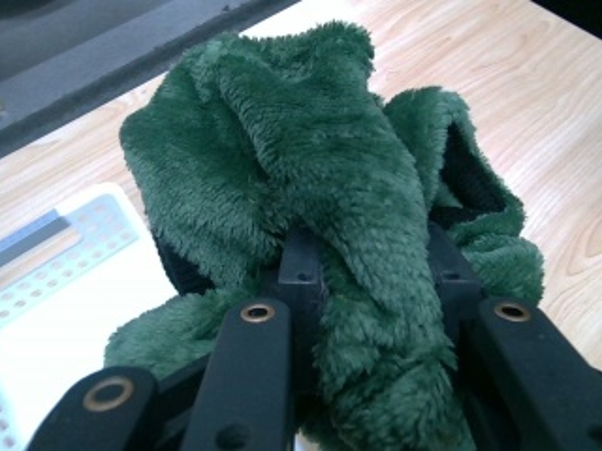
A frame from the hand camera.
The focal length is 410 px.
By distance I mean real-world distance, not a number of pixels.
(1) I'm wondering how far point (207, 123) is from point (520, 267). A rough figure will do.
Solution: around 9 centimetres
(2) Is the separation between point (268, 327) and the camera under 15 centimetres?
Solution: yes
(3) Are the camera and point (347, 373) more than 3.4 centimetres apart?
Solution: yes
